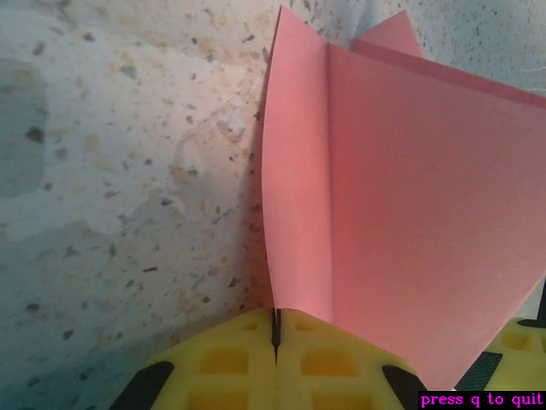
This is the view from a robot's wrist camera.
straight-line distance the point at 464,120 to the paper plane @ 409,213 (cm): 3.0
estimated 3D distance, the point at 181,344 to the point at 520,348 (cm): 13.8
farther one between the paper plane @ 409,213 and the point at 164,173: paper plane @ 409,213
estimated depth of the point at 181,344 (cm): 7.0
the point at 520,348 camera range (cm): 13.3
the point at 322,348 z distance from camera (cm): 6.9
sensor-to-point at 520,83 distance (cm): 24.7
